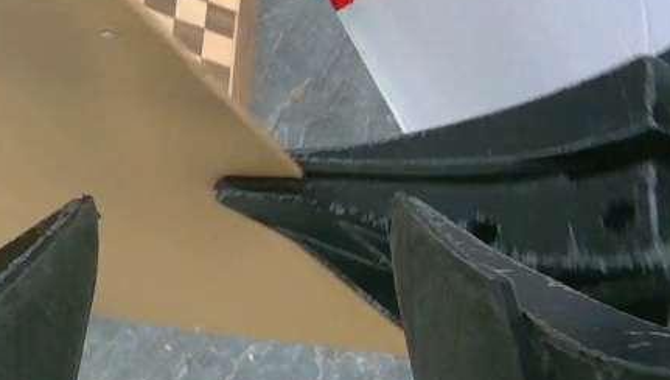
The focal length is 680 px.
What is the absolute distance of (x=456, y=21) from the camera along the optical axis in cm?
72.7

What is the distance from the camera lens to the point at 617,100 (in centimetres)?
16.3

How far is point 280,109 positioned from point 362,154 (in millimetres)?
486

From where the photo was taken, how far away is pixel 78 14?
0.15m

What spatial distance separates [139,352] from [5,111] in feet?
1.23

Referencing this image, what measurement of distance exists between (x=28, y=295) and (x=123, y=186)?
0.13 m

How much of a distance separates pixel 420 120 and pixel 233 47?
291 mm

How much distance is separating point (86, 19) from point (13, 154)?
0.10 meters

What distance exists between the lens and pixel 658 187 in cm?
14.9

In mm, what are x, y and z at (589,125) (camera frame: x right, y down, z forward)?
(59, -16, 166)

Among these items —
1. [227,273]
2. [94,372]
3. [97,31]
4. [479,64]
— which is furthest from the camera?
[479,64]

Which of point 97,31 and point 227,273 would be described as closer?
point 97,31

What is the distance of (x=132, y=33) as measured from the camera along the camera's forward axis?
0.15 metres

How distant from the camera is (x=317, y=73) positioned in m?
0.71

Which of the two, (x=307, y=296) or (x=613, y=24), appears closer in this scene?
(x=307, y=296)

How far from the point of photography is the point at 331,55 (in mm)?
731

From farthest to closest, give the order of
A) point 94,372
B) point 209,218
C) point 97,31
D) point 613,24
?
point 613,24, point 94,372, point 209,218, point 97,31

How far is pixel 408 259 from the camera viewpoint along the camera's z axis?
0.14m

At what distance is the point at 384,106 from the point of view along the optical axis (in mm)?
767

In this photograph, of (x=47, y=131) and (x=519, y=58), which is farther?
(x=519, y=58)

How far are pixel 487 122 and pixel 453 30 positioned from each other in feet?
1.90

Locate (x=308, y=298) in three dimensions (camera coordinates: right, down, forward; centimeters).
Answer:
(-1.3, 4.8, 30.8)

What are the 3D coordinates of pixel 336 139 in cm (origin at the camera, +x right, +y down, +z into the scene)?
(0.0, -5.4, 71.0)
